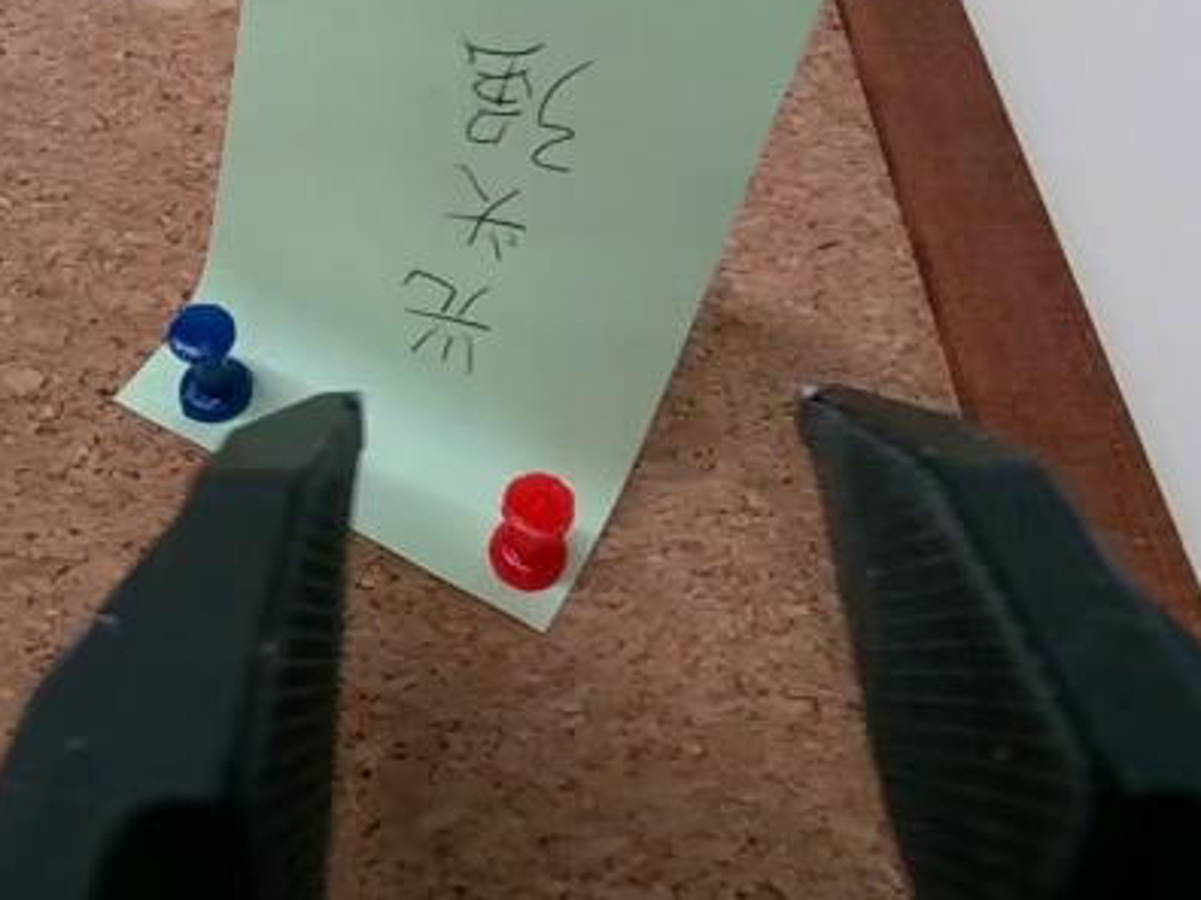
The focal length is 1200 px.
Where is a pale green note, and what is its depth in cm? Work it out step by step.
Location: (524, 174)
Opposite edges: (228, 97), (713, 276)
Apparent size = √((713 - 228)² + (276 - 97)²) = 517 px
Real size ≈ 4.9 cm
Distance from the camera = focal length · real size / apparent size = 1200 · 4.9 / 517 = 11.4 cm
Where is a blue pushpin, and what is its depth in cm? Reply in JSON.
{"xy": [208, 360], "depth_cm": 11.6}
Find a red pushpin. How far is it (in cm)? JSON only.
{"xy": [536, 524], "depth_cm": 10.6}
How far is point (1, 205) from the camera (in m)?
0.14
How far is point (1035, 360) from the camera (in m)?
0.13
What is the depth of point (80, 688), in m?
0.07
